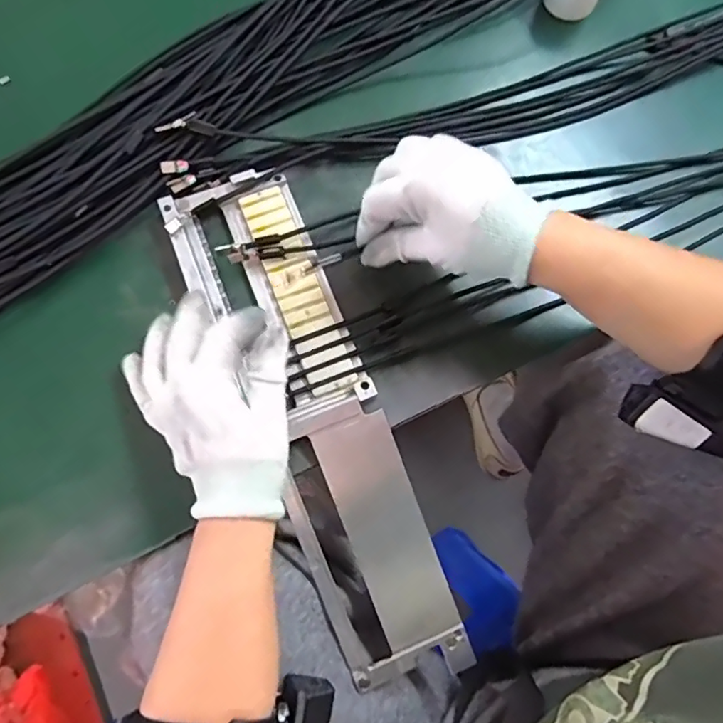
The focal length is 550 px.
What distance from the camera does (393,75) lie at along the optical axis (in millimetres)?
488

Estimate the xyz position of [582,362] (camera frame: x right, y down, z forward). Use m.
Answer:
(0.175, 0.001, 0.434)

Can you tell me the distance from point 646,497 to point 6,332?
48.4 centimetres

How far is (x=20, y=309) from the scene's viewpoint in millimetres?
401

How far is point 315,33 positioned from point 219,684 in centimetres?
48.2

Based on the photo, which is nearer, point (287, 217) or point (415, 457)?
point (287, 217)

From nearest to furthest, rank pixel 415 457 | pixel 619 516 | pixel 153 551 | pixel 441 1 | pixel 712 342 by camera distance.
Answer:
pixel 712 342 < pixel 153 551 < pixel 619 516 < pixel 441 1 < pixel 415 457

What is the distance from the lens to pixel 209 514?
325 mm

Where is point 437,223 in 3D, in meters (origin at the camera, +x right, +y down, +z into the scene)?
(0.047, -0.086, 0.340)

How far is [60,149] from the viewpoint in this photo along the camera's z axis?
439 millimetres

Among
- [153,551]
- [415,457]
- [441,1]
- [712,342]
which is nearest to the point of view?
[712,342]

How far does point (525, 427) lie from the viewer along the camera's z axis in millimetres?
498

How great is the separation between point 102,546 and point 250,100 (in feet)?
1.157

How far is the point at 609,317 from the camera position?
35.0 centimetres

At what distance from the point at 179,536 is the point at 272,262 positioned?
209 millimetres

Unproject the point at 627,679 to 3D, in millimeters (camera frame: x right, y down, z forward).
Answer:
(156, 186, 319)

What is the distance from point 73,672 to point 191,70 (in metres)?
0.666

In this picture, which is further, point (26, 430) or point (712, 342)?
point (26, 430)

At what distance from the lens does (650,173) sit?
1.479ft

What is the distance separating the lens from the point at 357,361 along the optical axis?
405mm

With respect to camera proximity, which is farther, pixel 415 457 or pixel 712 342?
pixel 415 457

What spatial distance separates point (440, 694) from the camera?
0.452 metres

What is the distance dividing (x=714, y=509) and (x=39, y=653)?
0.707 metres
